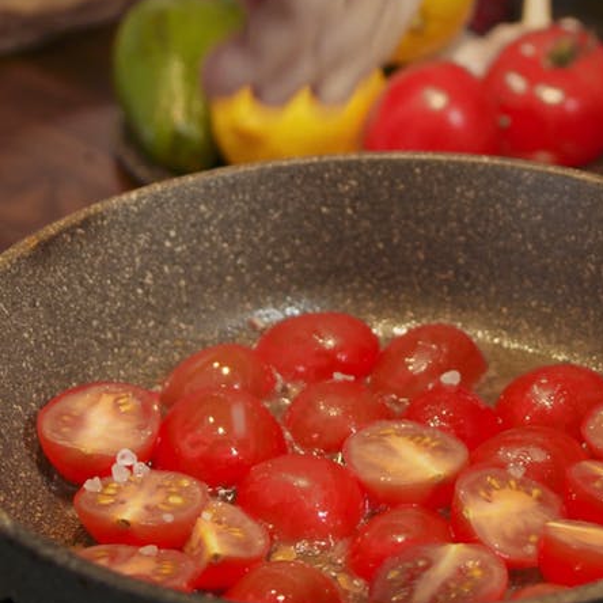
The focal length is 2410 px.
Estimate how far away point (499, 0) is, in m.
1.33
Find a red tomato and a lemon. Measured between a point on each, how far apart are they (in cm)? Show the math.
Red tomato: pixel (558, 95), depth ≈ 115.0 cm
Lemon: pixel (291, 124), depth ≈ 114.6 cm
Difference across the image ≈ 12.8 cm
Depth difference = 115.0 - 114.6 = 0.4 cm
Total distance = √(difference across the image² + depth difference²) = √(12.8² + 0.4²) = 12.8 cm
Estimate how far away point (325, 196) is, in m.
1.01
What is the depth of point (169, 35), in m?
1.19
